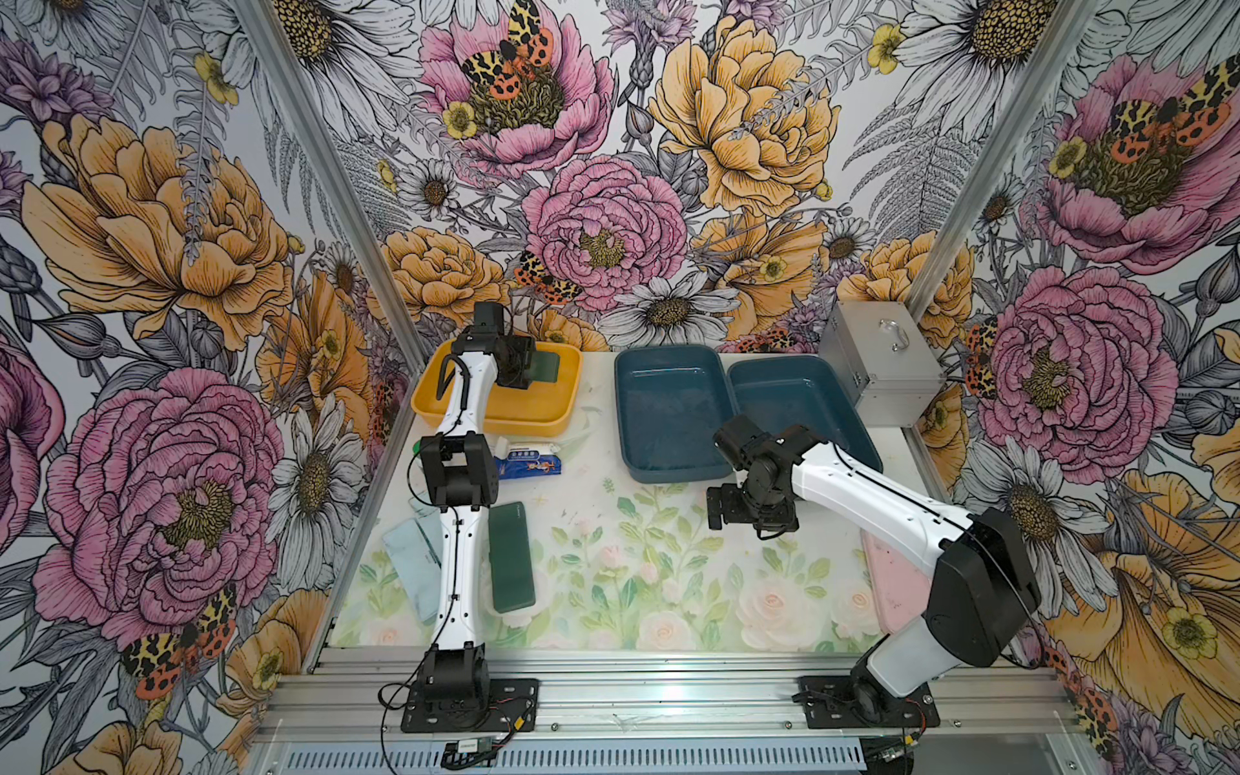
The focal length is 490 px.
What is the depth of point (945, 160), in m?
0.910
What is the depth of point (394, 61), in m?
0.787
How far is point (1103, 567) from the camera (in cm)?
70.6
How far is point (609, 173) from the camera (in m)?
0.924
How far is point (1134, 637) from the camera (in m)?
0.662
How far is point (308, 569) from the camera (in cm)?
85.4
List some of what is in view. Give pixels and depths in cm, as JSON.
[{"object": "silver metal case", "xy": [876, 349], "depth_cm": 104.7}, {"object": "white slotted cable duct", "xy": [513, 758], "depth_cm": 71.8}, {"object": "small teal plastic tray", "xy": [651, 380], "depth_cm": 117.6}]
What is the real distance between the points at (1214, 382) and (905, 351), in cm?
49.2
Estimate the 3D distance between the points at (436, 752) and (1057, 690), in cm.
96.7
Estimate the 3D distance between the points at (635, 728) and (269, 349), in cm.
80.7
